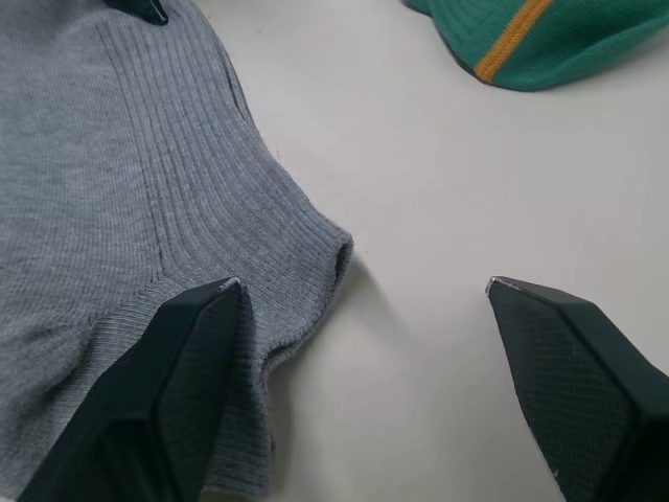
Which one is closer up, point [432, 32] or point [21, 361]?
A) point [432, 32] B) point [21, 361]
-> B
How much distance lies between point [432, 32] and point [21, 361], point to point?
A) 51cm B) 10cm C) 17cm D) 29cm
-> C
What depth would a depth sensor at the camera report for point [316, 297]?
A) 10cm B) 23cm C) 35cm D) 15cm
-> A
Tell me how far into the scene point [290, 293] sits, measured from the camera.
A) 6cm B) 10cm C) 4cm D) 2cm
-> B
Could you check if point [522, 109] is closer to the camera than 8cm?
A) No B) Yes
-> A
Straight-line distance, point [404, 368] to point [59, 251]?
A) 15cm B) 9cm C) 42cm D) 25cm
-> B
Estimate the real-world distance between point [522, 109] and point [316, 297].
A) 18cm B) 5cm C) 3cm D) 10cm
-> D
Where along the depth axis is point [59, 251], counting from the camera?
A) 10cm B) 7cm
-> A
